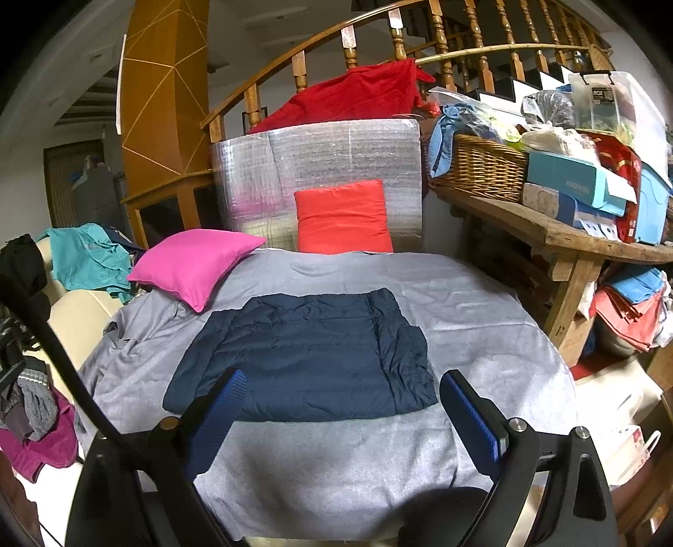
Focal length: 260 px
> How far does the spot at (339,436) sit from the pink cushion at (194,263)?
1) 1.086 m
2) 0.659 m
2) 0.659 m
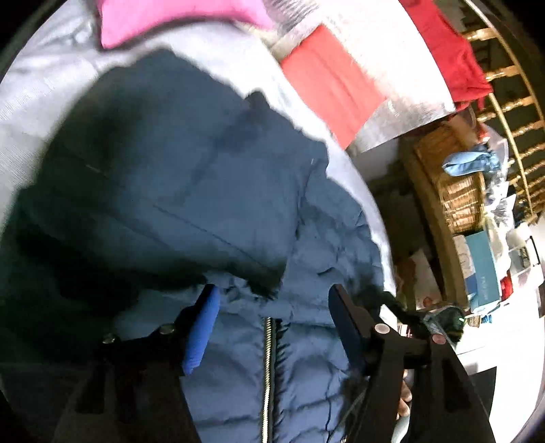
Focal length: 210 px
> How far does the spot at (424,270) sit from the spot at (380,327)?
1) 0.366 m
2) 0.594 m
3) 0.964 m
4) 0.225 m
3) 0.964 m
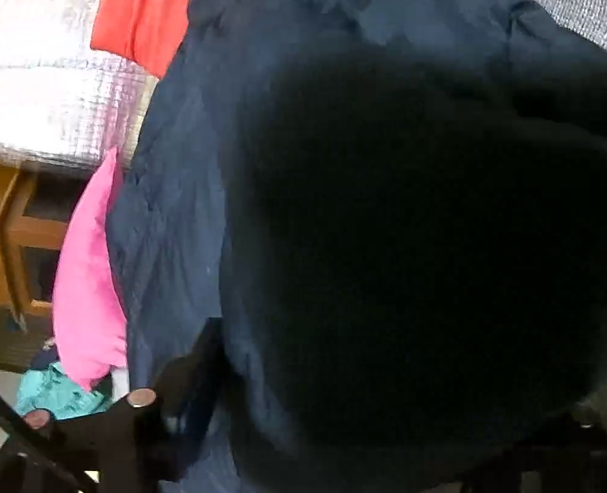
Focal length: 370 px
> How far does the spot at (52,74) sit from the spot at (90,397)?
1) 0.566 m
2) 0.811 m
2) 0.811 m
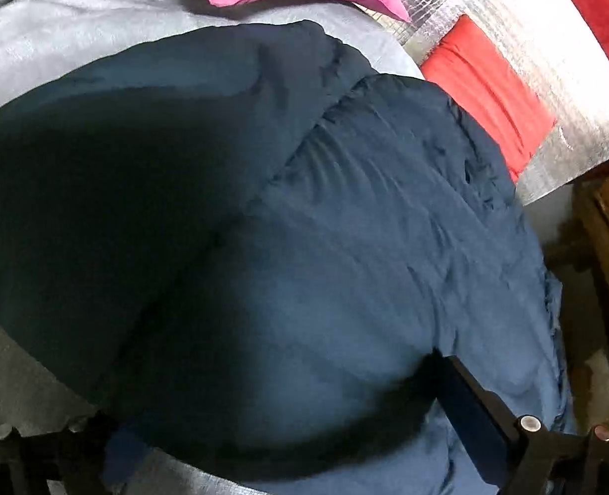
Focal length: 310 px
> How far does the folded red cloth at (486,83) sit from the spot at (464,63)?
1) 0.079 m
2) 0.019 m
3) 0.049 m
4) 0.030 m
1) 0.079 m
